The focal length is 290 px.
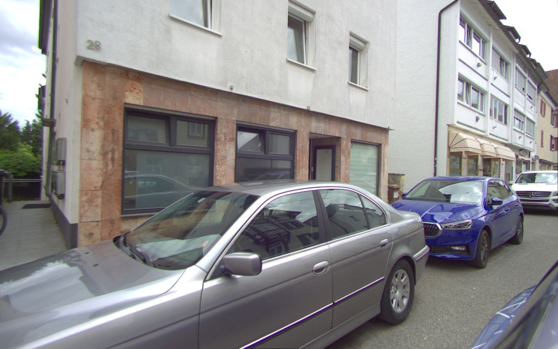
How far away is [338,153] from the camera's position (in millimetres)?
8285

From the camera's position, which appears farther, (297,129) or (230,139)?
(297,129)

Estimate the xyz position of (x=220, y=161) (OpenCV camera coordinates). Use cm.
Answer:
(-109, -19, 573)

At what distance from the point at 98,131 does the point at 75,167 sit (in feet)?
2.12

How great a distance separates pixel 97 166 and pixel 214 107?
7.41ft

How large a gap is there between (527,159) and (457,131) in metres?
16.2

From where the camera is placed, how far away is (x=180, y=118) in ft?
17.6

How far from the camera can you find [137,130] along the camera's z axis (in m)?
4.93

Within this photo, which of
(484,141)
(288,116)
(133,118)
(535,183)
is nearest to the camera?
(133,118)

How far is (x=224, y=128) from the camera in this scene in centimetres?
577

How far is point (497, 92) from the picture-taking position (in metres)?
16.9

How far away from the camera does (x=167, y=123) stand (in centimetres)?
526

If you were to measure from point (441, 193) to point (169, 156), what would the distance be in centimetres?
607

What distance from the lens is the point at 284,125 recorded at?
267 inches

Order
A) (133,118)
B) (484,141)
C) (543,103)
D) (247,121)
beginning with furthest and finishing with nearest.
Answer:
(543,103), (484,141), (247,121), (133,118)

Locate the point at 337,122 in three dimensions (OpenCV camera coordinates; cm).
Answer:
(175, -131, 808)

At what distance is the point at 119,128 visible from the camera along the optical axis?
15.0 feet

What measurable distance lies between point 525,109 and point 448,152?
555 inches

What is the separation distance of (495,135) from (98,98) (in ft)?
65.4

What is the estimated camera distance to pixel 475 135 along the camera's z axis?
15.2 meters

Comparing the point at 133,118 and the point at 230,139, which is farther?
the point at 230,139

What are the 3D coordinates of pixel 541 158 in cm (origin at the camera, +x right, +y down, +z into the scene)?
(2489, -110, 2700)

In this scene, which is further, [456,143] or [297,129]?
[456,143]
